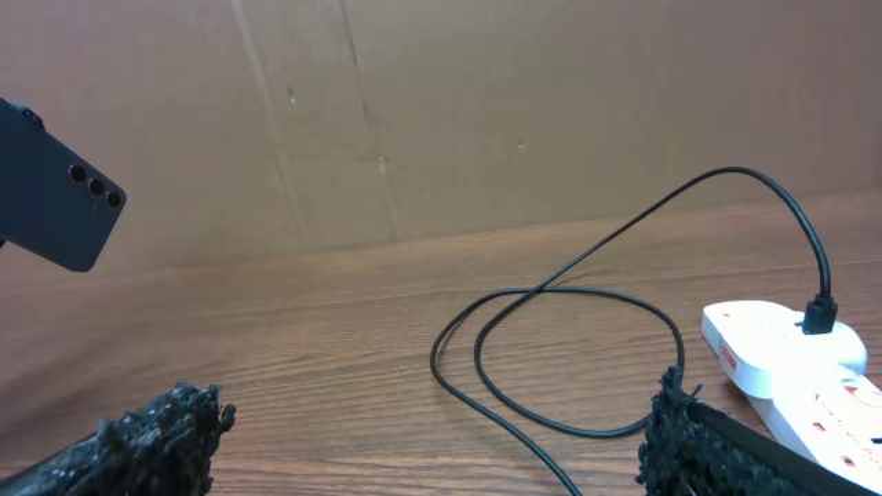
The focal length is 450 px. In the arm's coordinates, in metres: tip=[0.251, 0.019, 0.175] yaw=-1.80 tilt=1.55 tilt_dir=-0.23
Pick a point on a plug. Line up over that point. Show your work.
Plug: pixel (822, 309)
Where the gripper would land: below the image
Error right in the image ≈ 0.212 m
Error up in the image ≈ 0.152 m
Image right, in the arm's axes = (cos(yaw), sin(yaw)) = (cos(-1.80), sin(-1.80)) = (-0.227, -0.974)
Image up, in the arm's axes = (-sin(yaw), cos(yaw)) = (0.974, -0.227)
Move = error right × image right + error up × image up = 0.212 × (-0.227, -0.974) + 0.152 × (0.974, -0.227) = (0.100, -0.241) m
Target = tip + move = (0.251, 0.019) + (0.100, -0.241) = (0.351, -0.222) m
Length of the move = √(0.100² + (-0.241)²) = 0.261 m
Already lined up (within 0.02 m)? 0.261 ≥ 0.02, so no
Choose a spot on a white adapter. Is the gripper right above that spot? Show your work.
White adapter: pixel (797, 371)
Where the gripper would land: below the image
Error right in the image ≈ 0.192 m
Error up in the image ≈ 0.136 m
Image right, in the arm's axes = (cos(yaw), sin(yaw)) = (cos(-1.80), sin(-1.80)) = (-0.227, -0.974)
Image up, in the arm's axes = (-sin(yaw), cos(yaw)) = (0.974, -0.227)
Move = error right × image right + error up × image up = 0.192 × (-0.227, -0.974) + 0.136 × (0.974, -0.227) = (0.089, -0.218) m
Target = tip + move = (0.251, 0.019) + (0.089, -0.218) = (0.340, -0.199) m
Length of the move = √(0.089² + (-0.218)²) = 0.235 m
Lined up (within 0.02 m)? 0.235 ≥ 0.02, so no
